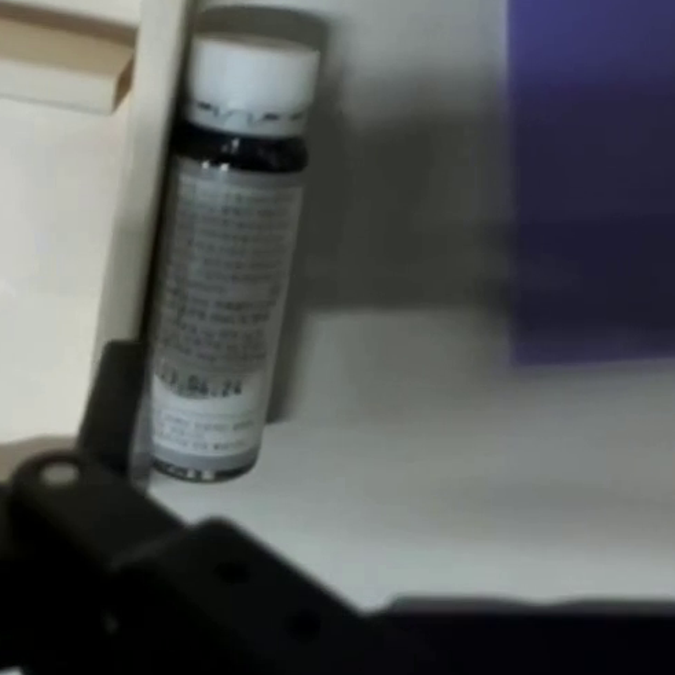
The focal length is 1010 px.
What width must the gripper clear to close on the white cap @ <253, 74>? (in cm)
2.1

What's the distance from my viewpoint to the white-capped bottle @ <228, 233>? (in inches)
6.6

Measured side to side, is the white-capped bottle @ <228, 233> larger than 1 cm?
yes

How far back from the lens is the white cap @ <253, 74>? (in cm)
16.1

